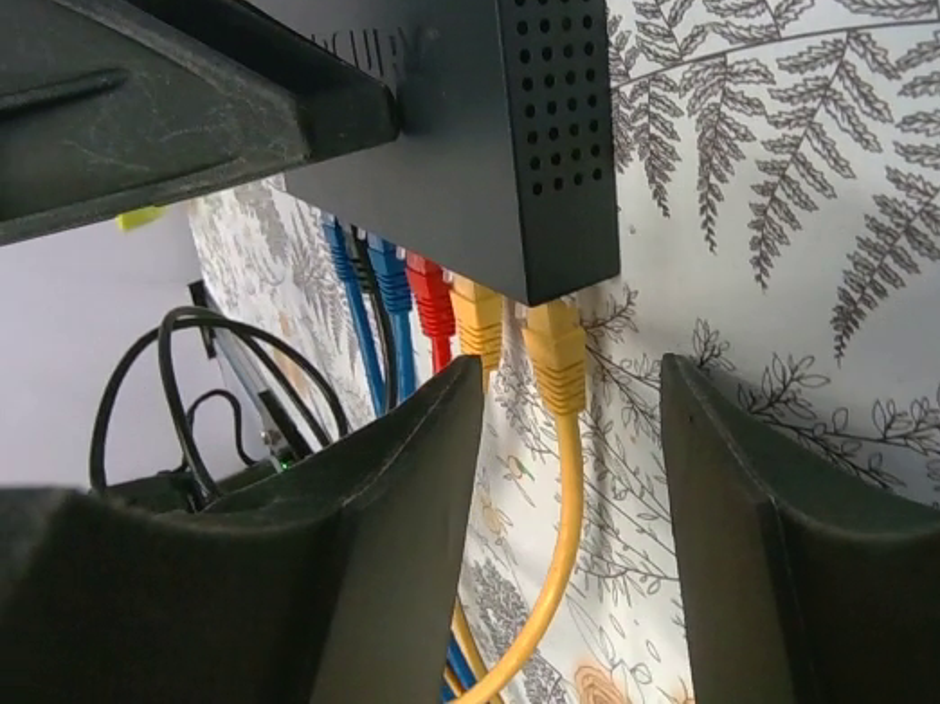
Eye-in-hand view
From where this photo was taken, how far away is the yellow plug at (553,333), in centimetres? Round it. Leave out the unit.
16

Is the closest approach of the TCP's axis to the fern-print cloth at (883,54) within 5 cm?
no

